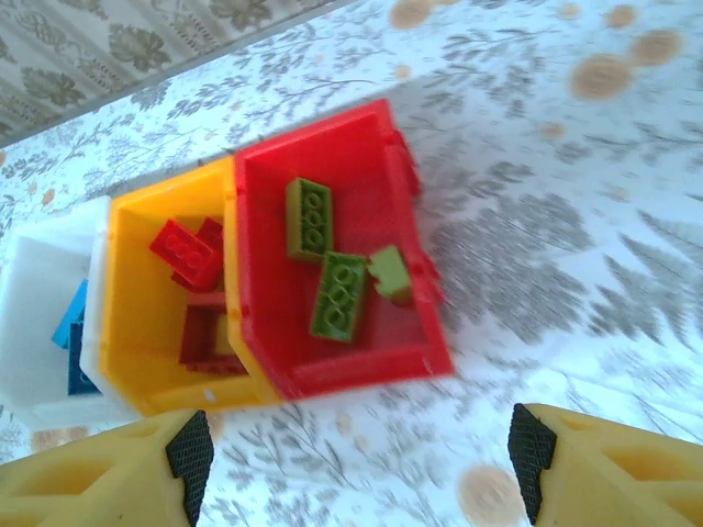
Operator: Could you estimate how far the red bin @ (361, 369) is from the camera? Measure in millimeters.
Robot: About 275 millimetres from the camera.
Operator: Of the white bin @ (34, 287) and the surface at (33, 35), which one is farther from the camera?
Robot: That's the surface at (33, 35).
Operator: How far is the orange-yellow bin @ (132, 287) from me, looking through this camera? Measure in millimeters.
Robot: I'd say 337 millimetres.
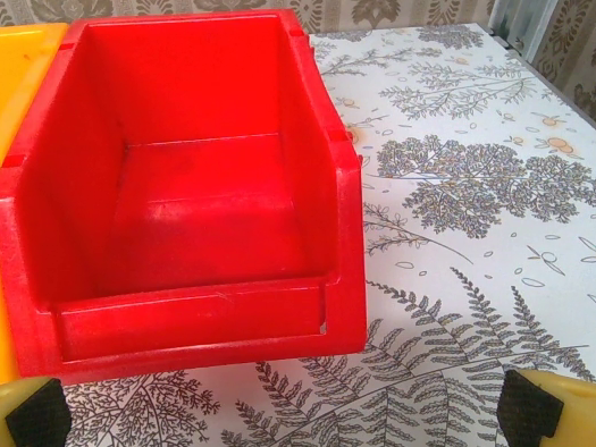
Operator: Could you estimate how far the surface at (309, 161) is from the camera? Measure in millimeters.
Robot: About 193 millimetres from the camera.
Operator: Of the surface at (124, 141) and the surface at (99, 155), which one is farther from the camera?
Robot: That's the surface at (124, 141).
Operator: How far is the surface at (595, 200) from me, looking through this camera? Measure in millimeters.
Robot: I'd say 257 millimetres.
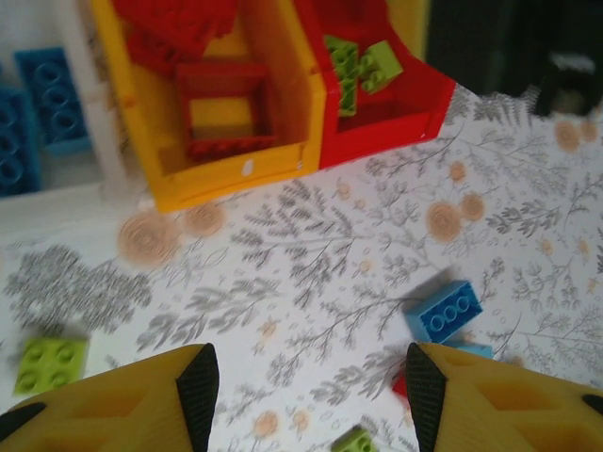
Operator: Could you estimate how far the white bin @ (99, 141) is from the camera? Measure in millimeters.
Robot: About 194 millimetres from the camera.
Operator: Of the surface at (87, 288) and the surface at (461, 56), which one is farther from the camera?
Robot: That's the surface at (87, 288).
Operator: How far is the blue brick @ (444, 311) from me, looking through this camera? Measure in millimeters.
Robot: I'd say 311 millimetres.
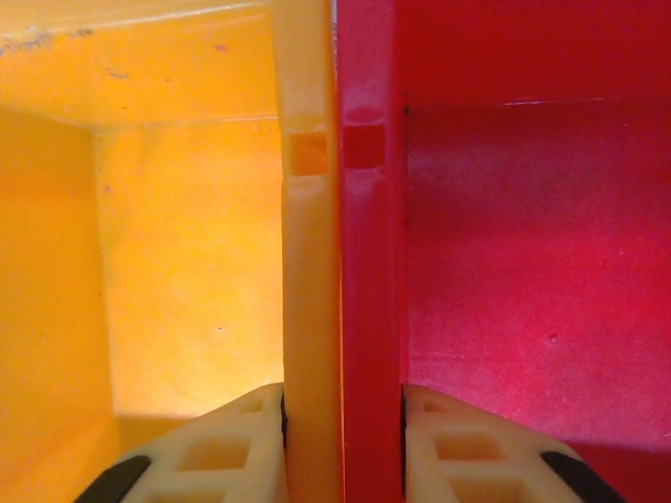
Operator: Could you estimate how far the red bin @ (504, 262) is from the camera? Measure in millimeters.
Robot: About 144 millimetres from the camera.
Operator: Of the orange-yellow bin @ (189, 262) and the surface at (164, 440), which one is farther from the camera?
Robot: That's the orange-yellow bin @ (189, 262).
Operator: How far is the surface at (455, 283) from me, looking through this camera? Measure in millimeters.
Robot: I'd say 147 millimetres.
